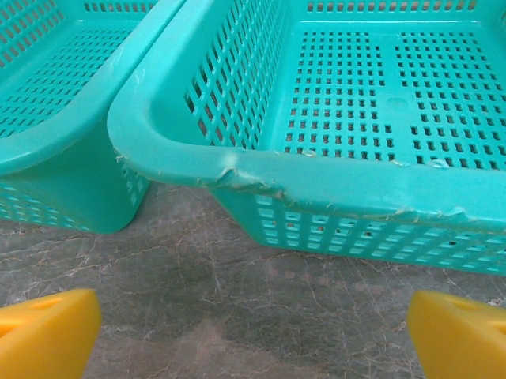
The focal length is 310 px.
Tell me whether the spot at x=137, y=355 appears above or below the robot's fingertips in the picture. below
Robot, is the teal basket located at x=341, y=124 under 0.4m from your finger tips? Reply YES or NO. YES
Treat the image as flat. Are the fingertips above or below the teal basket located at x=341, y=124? below
